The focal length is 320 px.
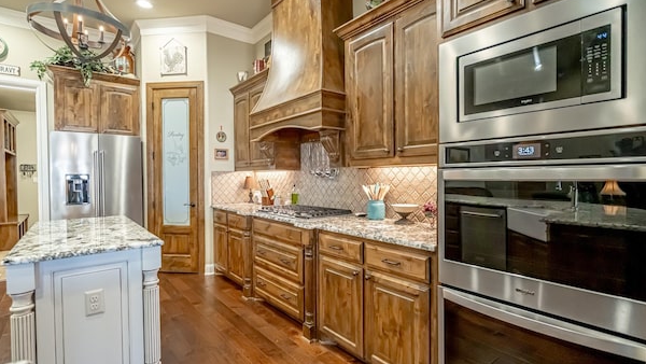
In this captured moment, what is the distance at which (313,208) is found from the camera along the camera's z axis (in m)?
3.51

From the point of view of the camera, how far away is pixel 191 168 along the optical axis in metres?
4.54

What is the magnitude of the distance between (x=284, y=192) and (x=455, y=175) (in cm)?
296

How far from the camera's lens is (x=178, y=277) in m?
4.39

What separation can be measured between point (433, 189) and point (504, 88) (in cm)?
113

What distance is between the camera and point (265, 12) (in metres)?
4.30

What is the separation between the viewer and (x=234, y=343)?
8.79ft

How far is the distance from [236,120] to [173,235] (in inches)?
73.4

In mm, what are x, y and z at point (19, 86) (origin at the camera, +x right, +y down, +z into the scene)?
(-4026, -1266, 4238)

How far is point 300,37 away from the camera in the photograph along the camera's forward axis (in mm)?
3126

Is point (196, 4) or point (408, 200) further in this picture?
point (196, 4)

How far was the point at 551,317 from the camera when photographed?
1.31 m

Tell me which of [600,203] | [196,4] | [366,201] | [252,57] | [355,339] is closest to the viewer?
[600,203]

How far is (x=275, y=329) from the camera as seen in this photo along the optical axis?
115 inches

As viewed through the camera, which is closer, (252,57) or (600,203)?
(600,203)

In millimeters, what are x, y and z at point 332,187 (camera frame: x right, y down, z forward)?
(100, 64, 3509)

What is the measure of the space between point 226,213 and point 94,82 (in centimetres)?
262

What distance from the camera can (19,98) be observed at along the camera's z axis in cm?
593

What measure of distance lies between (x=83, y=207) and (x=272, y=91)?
300 cm

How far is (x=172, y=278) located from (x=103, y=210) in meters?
1.30

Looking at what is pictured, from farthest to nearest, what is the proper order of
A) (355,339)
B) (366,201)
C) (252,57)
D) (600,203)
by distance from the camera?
(252,57) → (366,201) → (355,339) → (600,203)

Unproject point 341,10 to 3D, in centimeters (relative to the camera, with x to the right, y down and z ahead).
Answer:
(18, -163, 304)

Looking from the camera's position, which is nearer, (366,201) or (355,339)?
(355,339)
